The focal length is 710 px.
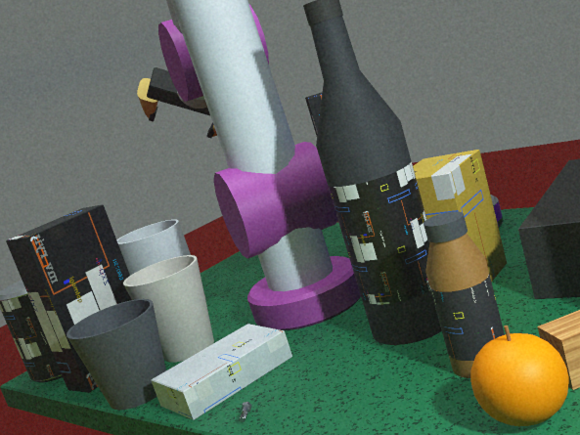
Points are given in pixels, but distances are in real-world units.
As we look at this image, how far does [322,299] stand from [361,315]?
43 millimetres

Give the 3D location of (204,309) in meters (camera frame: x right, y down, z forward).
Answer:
(-0.090, 0.098, 0.757)

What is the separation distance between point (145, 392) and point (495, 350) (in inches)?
14.02

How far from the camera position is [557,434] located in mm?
435

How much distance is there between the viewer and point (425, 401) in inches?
20.49

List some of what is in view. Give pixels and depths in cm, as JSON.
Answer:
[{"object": "cup", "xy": [175, 305], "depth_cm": 72.8}, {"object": "box", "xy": [70, 280], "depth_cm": 73.7}]

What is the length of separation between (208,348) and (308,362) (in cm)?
9.9

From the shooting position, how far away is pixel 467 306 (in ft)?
1.690

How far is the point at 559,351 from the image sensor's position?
0.476 m

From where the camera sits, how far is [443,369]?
21.95 inches

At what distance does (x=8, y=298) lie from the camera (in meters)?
0.787

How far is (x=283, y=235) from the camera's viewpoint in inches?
28.84

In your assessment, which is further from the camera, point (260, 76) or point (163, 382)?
point (260, 76)

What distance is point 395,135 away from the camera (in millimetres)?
593

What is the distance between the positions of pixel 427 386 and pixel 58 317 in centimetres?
38.6

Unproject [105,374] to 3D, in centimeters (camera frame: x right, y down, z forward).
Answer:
(-17.0, 14.5, 65.9)
